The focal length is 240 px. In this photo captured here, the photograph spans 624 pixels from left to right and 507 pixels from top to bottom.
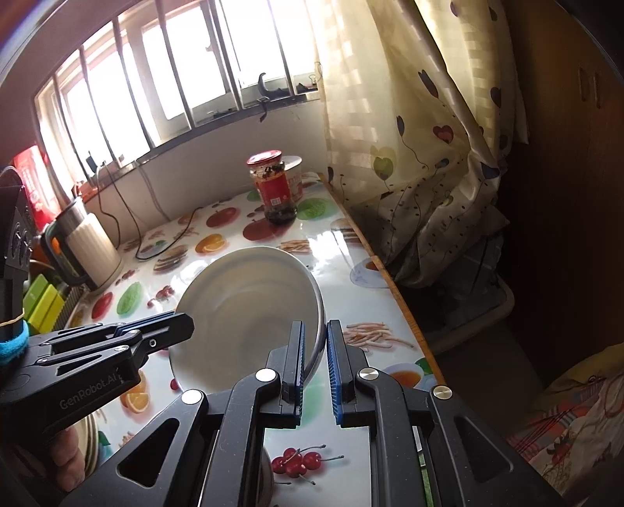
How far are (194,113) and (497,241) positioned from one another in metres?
0.946

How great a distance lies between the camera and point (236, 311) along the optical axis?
170 mm

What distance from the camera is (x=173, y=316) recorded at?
139 millimetres

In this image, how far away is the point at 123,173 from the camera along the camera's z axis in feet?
1.695

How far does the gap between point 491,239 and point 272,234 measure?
59.9 cm

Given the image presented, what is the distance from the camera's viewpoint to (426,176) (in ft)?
1.457

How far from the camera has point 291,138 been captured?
578 millimetres

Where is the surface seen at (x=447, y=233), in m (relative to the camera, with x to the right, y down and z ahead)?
(0.283, -0.065, 0.439)

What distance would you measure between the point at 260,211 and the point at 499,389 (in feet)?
3.287

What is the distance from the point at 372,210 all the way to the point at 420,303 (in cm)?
28.4

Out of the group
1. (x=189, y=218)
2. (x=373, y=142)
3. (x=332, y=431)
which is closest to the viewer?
(x=332, y=431)

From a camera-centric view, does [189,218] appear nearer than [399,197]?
No

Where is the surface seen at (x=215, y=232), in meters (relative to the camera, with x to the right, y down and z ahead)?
(-0.215, -0.074, 0.504)

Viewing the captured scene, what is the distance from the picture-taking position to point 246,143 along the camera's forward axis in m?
0.565

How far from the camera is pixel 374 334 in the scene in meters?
0.251

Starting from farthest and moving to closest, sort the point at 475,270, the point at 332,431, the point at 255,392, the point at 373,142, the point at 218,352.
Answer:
the point at 475,270 > the point at 373,142 > the point at 332,431 > the point at 218,352 > the point at 255,392

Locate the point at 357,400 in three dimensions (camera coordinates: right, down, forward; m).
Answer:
(0.015, 0.045, 0.070)

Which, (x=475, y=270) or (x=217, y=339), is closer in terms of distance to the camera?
(x=217, y=339)

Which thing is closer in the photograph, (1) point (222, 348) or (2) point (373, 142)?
(1) point (222, 348)

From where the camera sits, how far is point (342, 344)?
0.325 ft

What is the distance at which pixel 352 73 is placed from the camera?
0.353 metres

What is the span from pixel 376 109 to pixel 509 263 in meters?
0.651

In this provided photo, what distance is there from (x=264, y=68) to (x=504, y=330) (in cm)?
129.1
